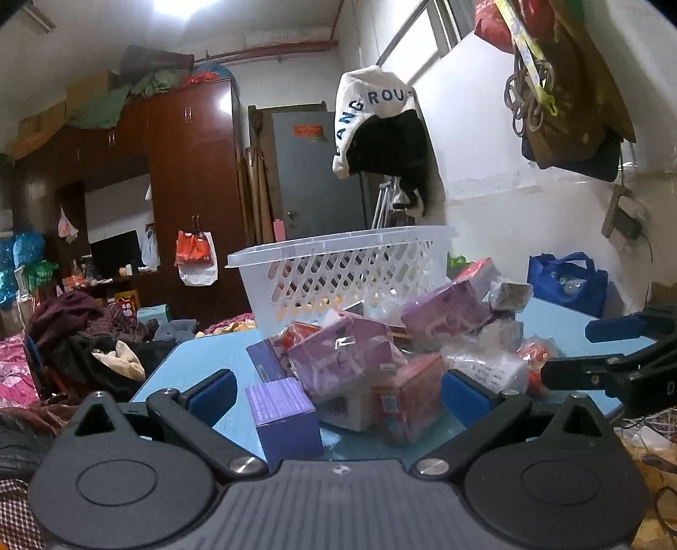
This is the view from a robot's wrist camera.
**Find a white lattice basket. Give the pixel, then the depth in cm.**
(347, 271), 36cm

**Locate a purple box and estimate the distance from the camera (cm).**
(284, 417), 18cm

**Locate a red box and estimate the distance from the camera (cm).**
(408, 400), 19cm

